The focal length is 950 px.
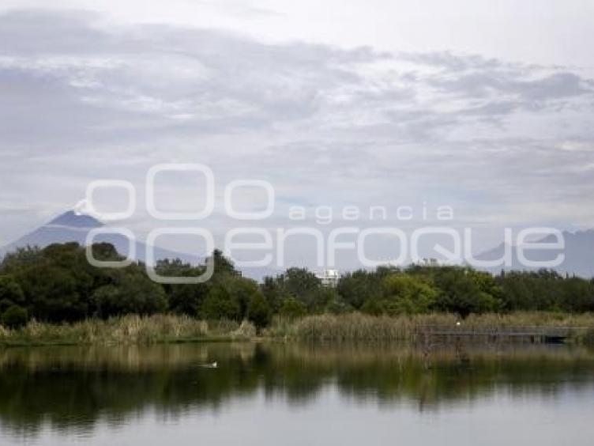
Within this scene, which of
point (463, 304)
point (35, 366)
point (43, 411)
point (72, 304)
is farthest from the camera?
point (463, 304)

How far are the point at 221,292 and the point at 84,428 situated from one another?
30176 millimetres

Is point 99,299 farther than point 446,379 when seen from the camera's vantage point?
Yes

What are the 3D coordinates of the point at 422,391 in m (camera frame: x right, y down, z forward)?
(3.28, 4.41, 24.88)

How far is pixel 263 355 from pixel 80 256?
12953 mm

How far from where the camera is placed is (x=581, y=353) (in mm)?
38360

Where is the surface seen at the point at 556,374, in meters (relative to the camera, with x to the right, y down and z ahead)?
(7.92, 4.62, 28.97)

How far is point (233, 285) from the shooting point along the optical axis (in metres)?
50.5

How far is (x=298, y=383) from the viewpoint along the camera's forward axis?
27.0 metres

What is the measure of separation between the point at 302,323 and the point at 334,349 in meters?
6.15

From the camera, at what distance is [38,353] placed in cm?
3744

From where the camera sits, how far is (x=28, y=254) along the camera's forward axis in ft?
196

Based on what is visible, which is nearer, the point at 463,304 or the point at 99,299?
the point at 99,299

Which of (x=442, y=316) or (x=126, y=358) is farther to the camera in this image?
(x=442, y=316)

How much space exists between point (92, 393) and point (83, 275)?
2090cm

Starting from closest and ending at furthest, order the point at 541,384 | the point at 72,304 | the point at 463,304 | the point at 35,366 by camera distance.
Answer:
the point at 541,384 → the point at 35,366 → the point at 72,304 → the point at 463,304

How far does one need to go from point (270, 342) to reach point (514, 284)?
20722 mm

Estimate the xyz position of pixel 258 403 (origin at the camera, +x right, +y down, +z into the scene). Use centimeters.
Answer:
(-93, 439, 2319)

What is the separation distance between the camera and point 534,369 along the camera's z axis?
30.7m

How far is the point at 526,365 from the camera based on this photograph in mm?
32187

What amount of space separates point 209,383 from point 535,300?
120 feet

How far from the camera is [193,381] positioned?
27211 millimetres

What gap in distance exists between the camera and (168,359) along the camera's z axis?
34.7 m
